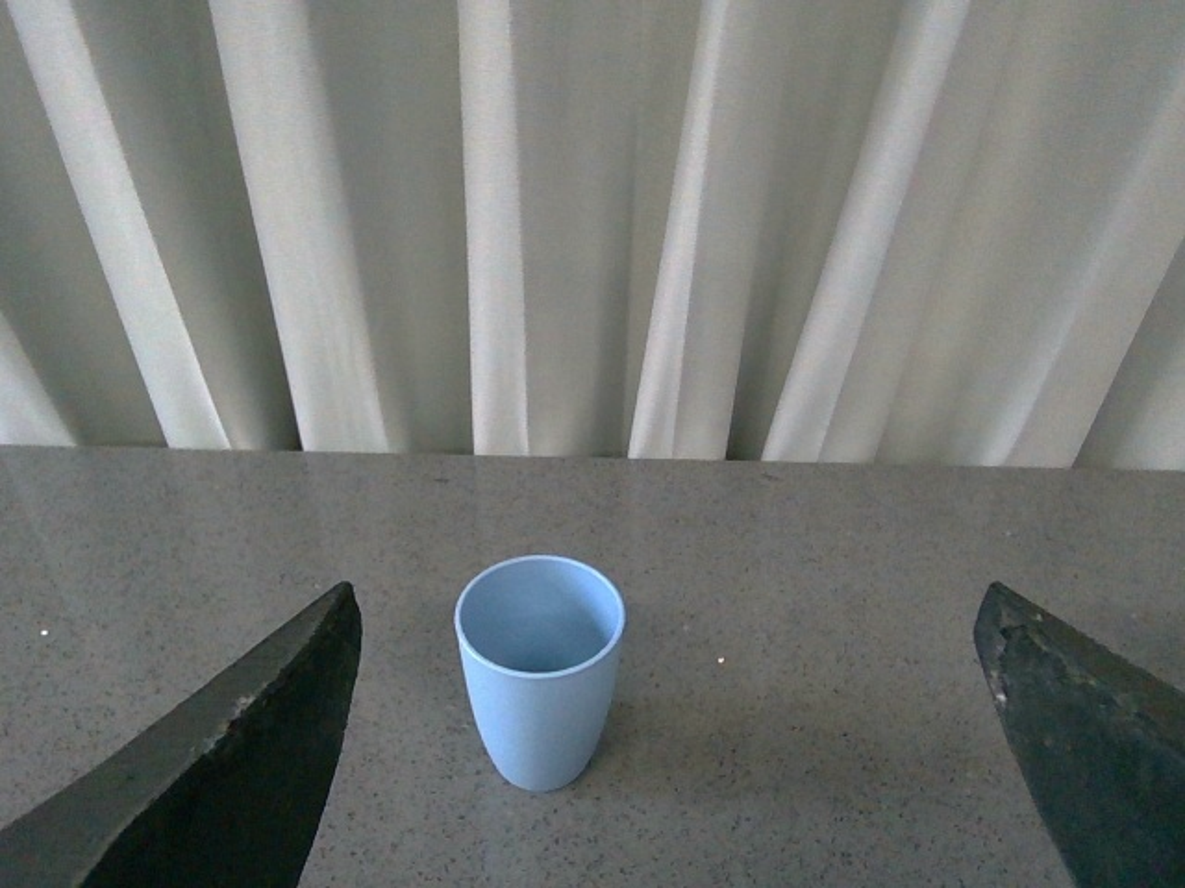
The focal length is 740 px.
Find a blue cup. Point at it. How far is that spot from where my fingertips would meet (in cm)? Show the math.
Where the fingertips would meet: at (656, 610), depth ≈ 10.2 cm
Blue cup: at (541, 618), depth ≈ 39.3 cm
Ahead = object depth - fingertip depth = 39.3 - 10.2 = 29.1 cm
Right of the fingertips ≈ -3.5 cm
Down from the fingertips ≈ 6.6 cm
Total distance = √(ahead² + right² + down²) = √(29.1² + (-3.5)² + 6.6²) = 30.0 cm
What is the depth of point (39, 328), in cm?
60.5
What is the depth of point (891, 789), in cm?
38.2
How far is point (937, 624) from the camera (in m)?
0.488
